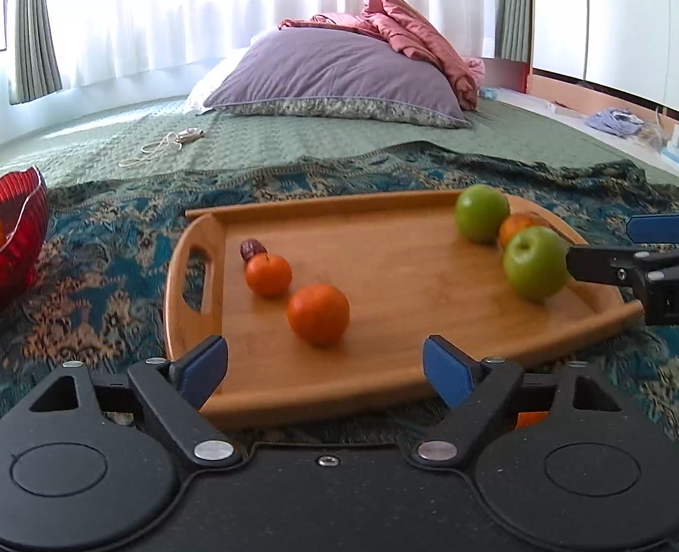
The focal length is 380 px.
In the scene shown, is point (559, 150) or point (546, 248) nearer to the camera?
point (546, 248)

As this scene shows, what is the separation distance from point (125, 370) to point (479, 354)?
23.9 cm

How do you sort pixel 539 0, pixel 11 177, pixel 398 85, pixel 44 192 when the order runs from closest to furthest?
pixel 44 192, pixel 11 177, pixel 398 85, pixel 539 0

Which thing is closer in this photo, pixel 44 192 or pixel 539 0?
pixel 44 192

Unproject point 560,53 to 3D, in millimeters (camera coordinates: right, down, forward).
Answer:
(938, -904, 1191)

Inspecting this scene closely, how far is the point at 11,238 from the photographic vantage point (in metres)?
0.234

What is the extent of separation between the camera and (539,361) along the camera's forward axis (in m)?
0.229

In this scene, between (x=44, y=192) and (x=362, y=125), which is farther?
(x=362, y=125)

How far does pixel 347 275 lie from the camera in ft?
1.037

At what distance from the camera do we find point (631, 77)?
890 mm

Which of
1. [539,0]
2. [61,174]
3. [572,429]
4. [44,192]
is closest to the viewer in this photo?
[572,429]

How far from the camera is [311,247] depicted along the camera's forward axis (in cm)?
35.1

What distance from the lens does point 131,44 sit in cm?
119.8

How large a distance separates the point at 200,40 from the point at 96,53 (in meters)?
0.475

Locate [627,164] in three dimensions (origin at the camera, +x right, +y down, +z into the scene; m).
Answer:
(0.498, -0.179, 0.496)

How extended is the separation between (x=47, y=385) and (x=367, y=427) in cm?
16.8

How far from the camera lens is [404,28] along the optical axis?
3.115 feet

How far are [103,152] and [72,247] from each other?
47.4 centimetres

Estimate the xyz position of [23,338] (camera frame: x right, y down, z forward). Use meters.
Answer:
(-0.263, 0.059, 0.234)

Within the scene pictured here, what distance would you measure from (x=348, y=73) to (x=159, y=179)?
1.848 ft

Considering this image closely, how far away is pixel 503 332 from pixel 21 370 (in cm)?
36.6

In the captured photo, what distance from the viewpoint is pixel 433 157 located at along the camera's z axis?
23.05 inches

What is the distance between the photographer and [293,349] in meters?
0.248
